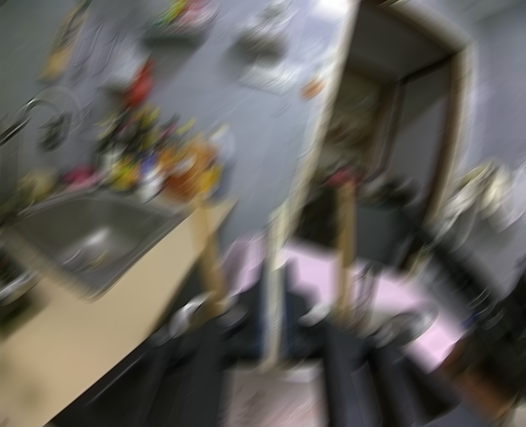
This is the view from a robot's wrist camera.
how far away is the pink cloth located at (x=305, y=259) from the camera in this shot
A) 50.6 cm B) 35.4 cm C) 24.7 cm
A)
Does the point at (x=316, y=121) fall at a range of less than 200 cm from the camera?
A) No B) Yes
B)
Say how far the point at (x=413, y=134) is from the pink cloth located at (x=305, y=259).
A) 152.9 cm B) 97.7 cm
A)
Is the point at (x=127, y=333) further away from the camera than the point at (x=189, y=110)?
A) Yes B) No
B)
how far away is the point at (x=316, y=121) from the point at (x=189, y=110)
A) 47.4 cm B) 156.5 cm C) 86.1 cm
A)
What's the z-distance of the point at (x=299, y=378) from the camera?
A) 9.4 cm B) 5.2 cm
A)
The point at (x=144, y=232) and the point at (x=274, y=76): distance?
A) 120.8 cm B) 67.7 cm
B)
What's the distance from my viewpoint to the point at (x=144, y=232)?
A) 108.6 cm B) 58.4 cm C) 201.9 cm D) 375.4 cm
B)
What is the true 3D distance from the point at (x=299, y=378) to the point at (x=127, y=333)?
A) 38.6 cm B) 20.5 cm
B)
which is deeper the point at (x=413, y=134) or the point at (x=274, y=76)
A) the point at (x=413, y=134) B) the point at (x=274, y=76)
A)
